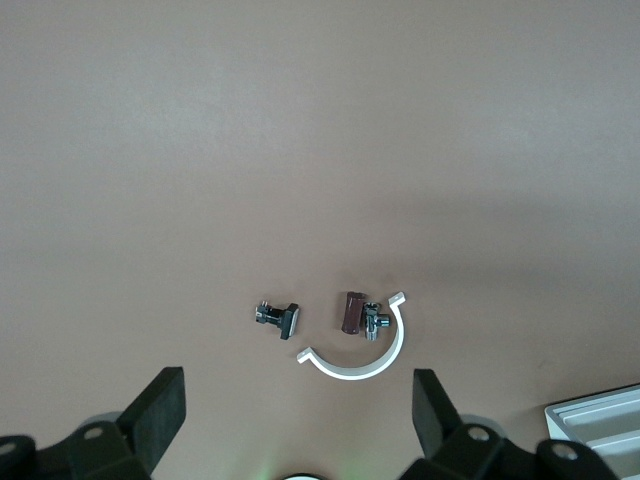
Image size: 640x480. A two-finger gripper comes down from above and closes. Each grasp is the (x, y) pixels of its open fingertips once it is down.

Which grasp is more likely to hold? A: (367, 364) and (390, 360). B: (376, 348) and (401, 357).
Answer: B

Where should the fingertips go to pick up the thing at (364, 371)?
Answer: [[373, 353], [383, 371]]

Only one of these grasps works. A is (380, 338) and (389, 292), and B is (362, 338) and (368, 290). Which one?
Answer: B

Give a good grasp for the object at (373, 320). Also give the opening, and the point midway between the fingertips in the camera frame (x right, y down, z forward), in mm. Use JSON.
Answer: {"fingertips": [[344, 336], [379, 295]], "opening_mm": 89, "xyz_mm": [62, 115, 620]}

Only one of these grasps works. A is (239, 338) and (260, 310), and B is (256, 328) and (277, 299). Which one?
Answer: B

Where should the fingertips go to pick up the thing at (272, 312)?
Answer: [[277, 337], [278, 302]]

